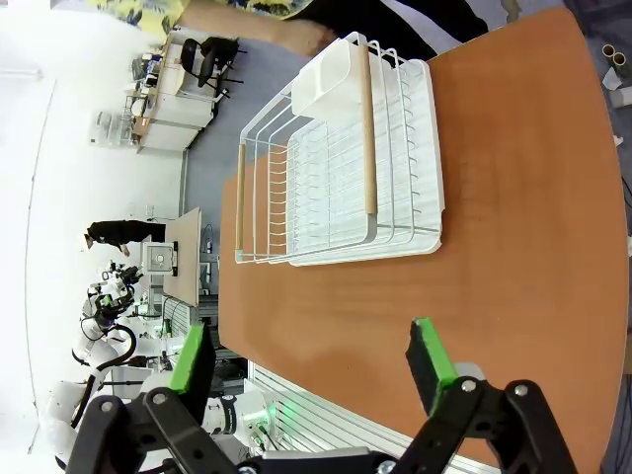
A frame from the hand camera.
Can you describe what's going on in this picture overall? A gripper with black fingers and green pads is held over a brown tabletop with a white wire dish rack on it. A person in a patterned yellow top is beside the table. In the background are white walls, a black office chair, other robot equipment and another person in dark clothes.
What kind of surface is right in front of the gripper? A brown tabletop
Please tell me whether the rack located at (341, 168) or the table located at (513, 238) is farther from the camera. rack
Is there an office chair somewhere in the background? Yes, there is a black one.
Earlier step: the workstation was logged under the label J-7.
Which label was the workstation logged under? J-7
